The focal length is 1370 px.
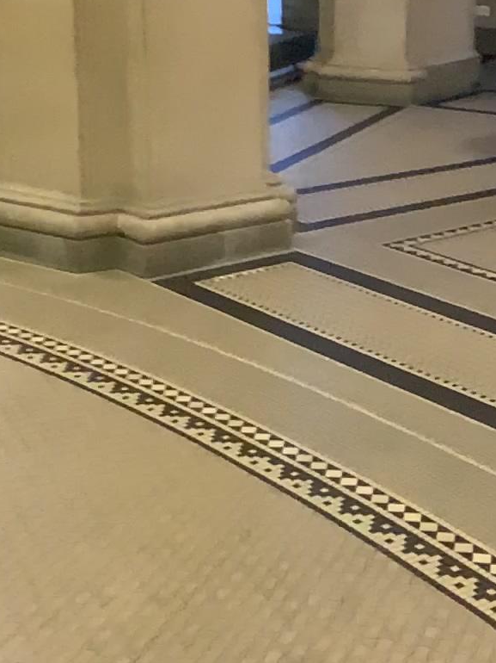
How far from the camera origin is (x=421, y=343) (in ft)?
14.8

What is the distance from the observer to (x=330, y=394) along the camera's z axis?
13.5 feet

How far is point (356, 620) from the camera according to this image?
9.49 ft

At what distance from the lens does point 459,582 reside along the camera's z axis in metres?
3.03

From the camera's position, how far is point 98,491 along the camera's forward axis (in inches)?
138

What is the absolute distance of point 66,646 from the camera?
282 centimetres
